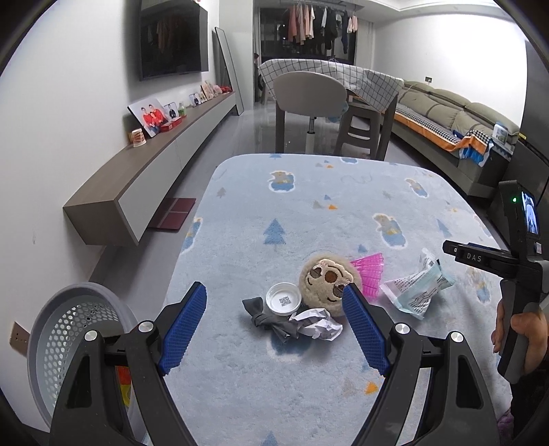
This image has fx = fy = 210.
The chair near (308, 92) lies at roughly 32 inches from the camera.
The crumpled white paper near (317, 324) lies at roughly 7 inches from the camera.
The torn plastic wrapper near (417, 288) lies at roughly 8 inches from the camera.
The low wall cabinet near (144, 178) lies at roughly 26 inches from the camera.
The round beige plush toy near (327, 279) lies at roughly 8 inches from the camera.
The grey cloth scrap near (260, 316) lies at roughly 8 inches from the camera.
